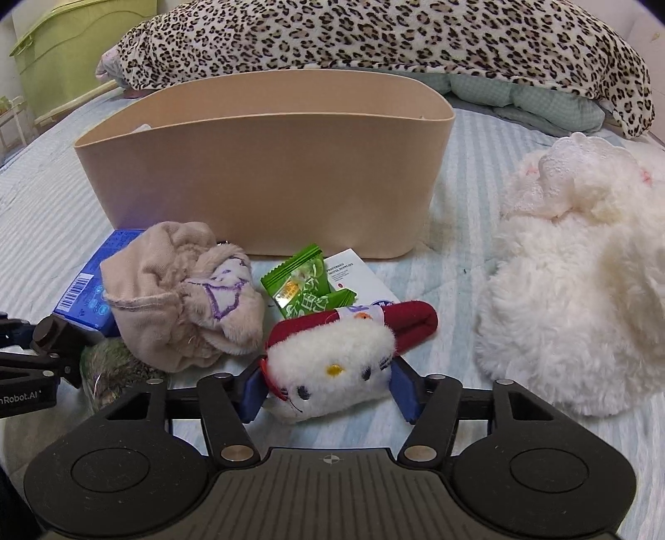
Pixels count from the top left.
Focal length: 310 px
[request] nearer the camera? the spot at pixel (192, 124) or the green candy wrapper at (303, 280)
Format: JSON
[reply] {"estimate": "spot at pixel (192, 124)"}
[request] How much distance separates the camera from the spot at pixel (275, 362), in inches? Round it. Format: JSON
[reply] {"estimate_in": 5}
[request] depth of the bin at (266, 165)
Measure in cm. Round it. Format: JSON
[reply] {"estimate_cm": 17}
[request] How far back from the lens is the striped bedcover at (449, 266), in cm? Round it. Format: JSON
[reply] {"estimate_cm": 23}
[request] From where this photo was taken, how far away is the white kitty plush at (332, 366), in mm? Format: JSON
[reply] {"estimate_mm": 117}
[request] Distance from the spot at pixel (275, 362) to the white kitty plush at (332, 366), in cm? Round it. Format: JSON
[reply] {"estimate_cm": 2}
